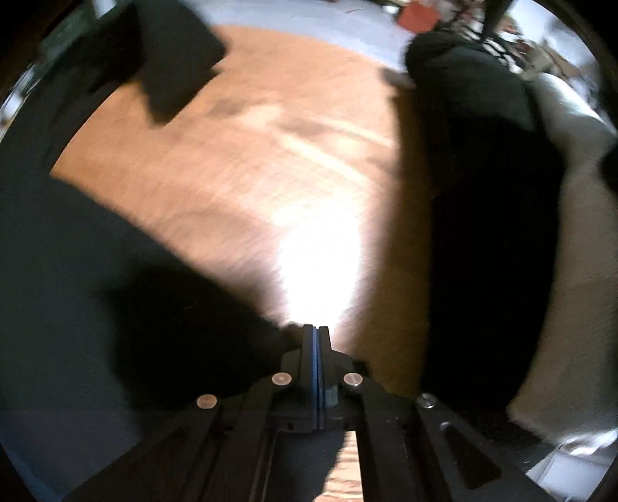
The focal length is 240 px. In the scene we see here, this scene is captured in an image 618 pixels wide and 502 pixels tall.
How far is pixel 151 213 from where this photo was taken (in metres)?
0.170

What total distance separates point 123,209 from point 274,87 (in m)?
0.197

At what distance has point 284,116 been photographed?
19.7cm

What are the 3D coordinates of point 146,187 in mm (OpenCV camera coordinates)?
(-148, -71, 172)

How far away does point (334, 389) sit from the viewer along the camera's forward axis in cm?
8.1

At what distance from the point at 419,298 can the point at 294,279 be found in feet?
0.370

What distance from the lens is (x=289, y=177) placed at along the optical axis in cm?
19.0

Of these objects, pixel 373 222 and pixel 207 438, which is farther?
pixel 373 222

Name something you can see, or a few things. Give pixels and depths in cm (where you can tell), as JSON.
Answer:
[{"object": "table", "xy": [270, 154], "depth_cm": 19.0}, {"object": "black garment", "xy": [96, 290]}]

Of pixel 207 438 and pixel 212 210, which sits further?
pixel 212 210

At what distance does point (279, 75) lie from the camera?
203mm

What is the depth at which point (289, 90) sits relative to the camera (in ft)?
0.664

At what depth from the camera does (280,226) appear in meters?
0.184

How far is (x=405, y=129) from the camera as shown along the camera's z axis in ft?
0.711

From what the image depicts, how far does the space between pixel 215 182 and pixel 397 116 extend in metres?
0.207

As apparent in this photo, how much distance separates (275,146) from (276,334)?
0.159 meters

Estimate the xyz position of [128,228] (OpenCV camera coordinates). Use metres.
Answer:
(-0.159, -0.033, 0.165)
